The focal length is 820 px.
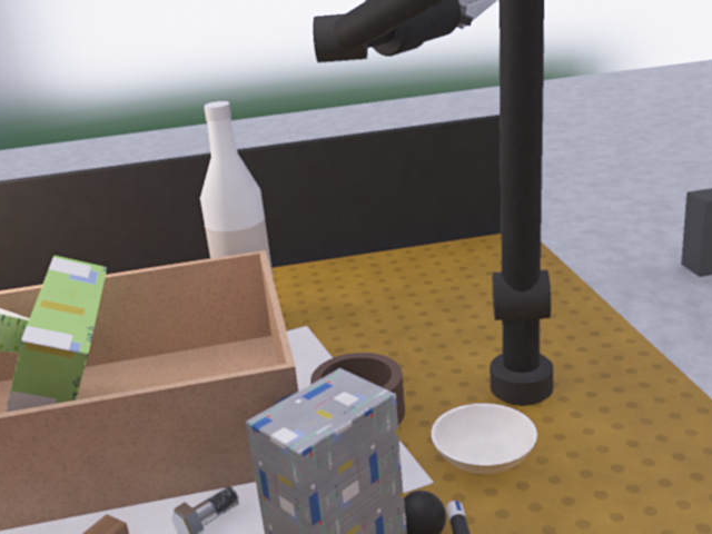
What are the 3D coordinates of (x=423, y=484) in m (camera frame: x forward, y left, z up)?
(0.773, -0.063, -0.205)

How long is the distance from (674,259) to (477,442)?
6.955ft

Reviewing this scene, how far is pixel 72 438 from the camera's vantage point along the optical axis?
2.430 feet

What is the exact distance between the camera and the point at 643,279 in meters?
2.599

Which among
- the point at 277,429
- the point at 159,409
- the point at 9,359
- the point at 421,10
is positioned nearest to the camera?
the point at 277,429

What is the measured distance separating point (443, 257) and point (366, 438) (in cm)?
67.7

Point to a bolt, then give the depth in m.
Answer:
(204, 512), 0.728 m

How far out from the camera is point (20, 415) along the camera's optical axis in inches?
28.42

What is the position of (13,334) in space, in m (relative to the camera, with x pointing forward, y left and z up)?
(0.869, 0.365, -0.072)

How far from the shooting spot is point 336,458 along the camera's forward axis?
595mm

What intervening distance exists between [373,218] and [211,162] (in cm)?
37.7

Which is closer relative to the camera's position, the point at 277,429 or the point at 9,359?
the point at 277,429

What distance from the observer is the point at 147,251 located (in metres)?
1.279

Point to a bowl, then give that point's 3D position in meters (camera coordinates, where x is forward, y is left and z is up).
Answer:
(484, 437), at (0.826, -0.129, -0.172)

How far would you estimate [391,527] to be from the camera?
2.174 ft

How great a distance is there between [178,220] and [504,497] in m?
0.721

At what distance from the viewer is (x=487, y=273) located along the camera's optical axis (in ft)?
3.927

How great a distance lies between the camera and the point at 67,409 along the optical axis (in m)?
0.729

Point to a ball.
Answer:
(424, 513)

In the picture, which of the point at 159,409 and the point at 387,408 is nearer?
the point at 387,408
